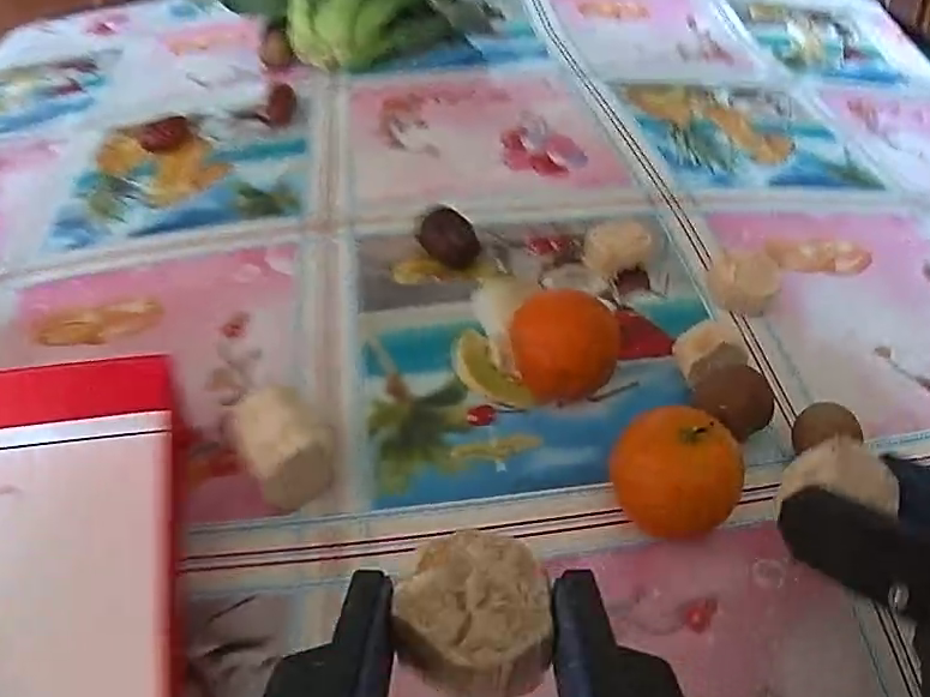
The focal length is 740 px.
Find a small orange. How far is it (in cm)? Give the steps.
Position in the image: (678, 460)
Edges: (610, 472), (743, 472)
Size in pixels = 743 − 610 = 133 px
Real size ≈ 3.5 cm
Depth = focal length × real size ÷ size in pixels = 740 × 3.5 ÷ 133 = 19.5 cm
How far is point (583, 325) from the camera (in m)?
0.212
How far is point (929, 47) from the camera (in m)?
0.506
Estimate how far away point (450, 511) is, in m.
0.202
